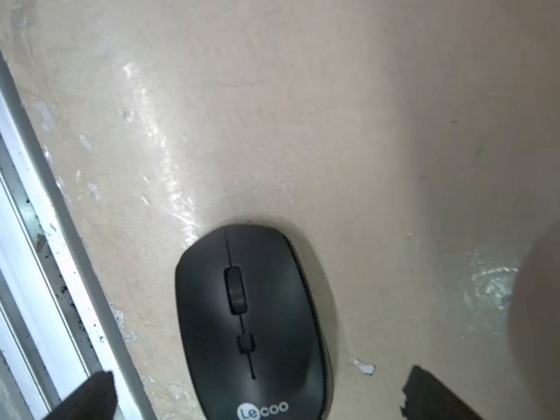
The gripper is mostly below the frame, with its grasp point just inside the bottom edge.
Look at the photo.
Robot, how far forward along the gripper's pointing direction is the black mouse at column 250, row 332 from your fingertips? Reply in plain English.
To be level with the black mouse at column 250, row 332, the gripper must still advance 1.3 inches.
